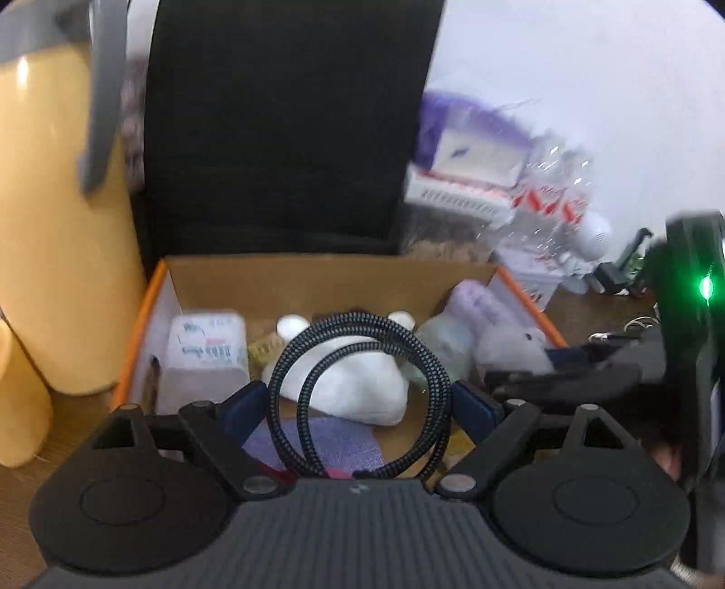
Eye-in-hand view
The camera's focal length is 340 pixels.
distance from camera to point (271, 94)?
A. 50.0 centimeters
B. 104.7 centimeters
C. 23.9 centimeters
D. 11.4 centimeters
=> C
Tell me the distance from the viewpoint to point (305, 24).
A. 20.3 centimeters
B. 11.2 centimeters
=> A
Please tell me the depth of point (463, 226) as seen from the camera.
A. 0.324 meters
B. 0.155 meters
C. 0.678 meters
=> A
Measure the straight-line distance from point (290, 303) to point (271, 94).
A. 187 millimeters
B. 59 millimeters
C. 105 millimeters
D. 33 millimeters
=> A
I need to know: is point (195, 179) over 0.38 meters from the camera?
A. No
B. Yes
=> A
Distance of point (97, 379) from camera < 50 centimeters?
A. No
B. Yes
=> B
